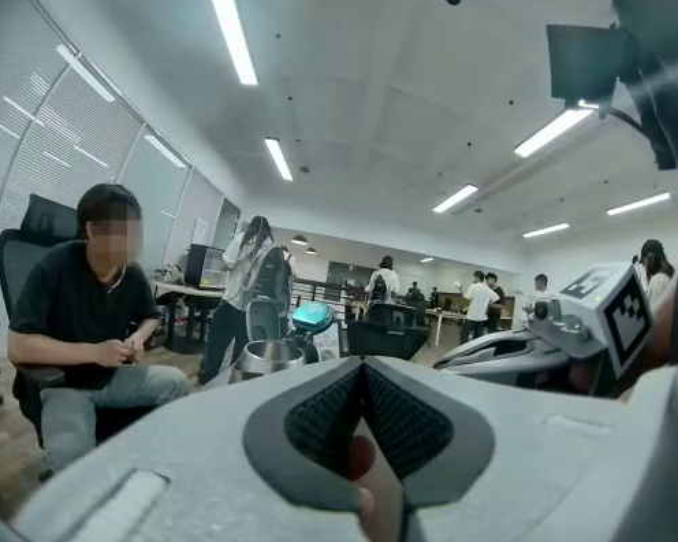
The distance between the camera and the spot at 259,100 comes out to 2.65 metres.
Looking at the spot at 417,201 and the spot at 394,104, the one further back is the spot at 417,201.
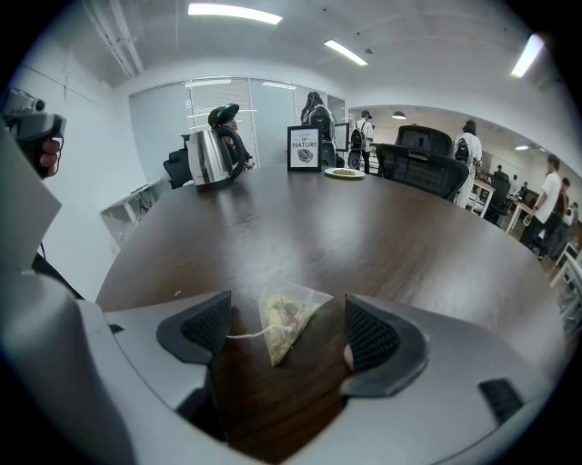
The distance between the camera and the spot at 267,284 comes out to 0.12 metres.
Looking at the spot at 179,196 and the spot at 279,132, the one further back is the spot at 279,132.
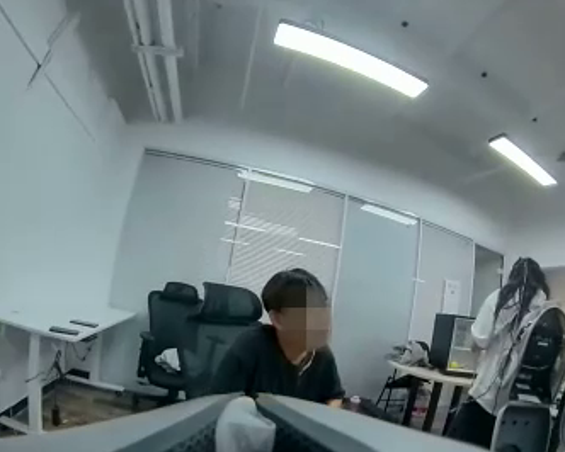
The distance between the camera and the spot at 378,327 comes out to 2.62 metres.
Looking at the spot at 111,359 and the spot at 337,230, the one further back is the spot at 337,230.
